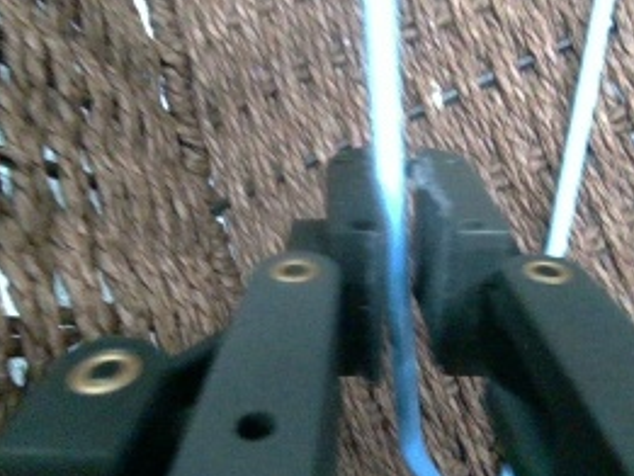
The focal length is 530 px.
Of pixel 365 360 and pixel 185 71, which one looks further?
pixel 185 71

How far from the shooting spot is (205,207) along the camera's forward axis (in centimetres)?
16.1

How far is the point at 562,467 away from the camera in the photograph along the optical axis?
0.191ft

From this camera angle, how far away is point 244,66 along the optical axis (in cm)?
16.3

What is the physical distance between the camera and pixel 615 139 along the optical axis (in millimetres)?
136

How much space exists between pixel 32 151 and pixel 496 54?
0.384ft

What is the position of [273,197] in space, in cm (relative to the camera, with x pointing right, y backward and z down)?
(-1.3, -16.0, -1.2)

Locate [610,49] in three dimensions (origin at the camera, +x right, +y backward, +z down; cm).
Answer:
(8.0, -13.7, -5.1)

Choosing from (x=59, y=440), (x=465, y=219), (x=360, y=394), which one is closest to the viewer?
(x=59, y=440)

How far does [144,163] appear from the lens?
5.28 inches

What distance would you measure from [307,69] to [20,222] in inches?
3.82

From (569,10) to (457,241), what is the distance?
0.098m

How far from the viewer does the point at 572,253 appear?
13.8 cm

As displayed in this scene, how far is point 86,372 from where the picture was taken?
2.54 inches

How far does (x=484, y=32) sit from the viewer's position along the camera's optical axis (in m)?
0.146

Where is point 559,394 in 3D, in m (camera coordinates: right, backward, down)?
(0.028, -0.059, 0.018)

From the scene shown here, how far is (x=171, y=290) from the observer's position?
0.125 metres

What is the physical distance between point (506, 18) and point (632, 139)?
48 millimetres

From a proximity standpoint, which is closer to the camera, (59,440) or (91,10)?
(59,440)

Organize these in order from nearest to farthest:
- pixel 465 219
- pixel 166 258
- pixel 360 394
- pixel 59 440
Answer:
pixel 59 440
pixel 465 219
pixel 166 258
pixel 360 394

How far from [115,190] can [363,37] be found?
8.4 cm

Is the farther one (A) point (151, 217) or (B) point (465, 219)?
(A) point (151, 217)
